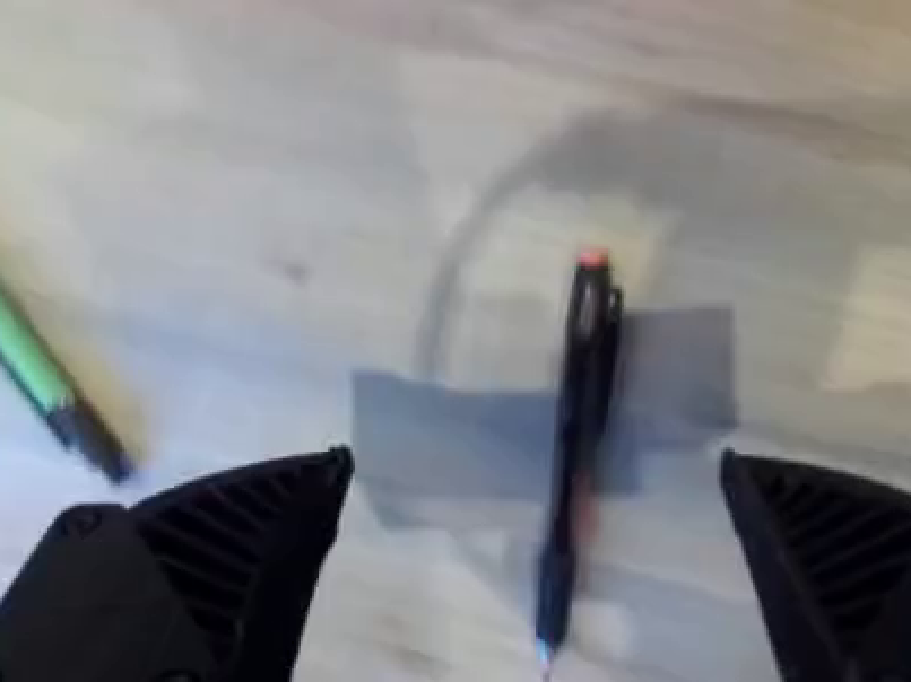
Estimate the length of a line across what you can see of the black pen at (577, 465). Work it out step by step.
True size ~ 13.6 cm
Opposite edges: (557, 652), (601, 250)
Size in the image = sqrt((601 - 557)**2 + (652 - 250)**2) = 404 px
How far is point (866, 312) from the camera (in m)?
0.253
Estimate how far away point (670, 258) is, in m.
0.255
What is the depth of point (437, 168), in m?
0.255
